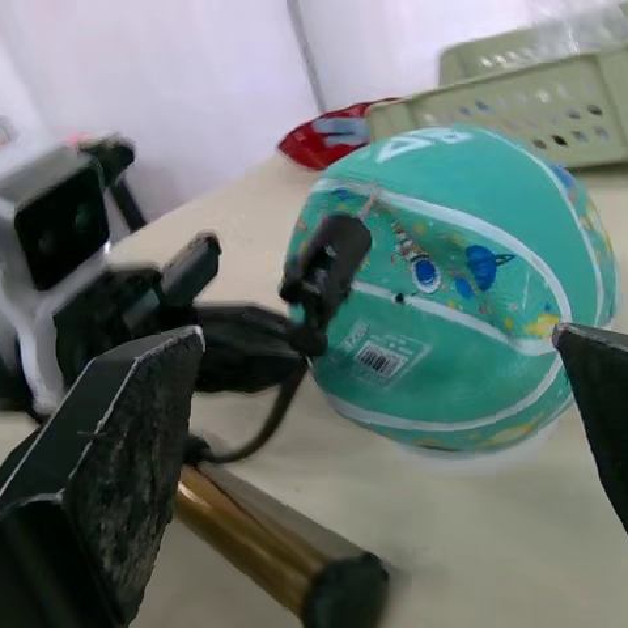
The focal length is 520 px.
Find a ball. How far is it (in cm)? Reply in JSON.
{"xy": [492, 251], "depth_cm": 20.1}
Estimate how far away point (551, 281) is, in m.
0.201
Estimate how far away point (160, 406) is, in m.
0.080
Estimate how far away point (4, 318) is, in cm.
19.8
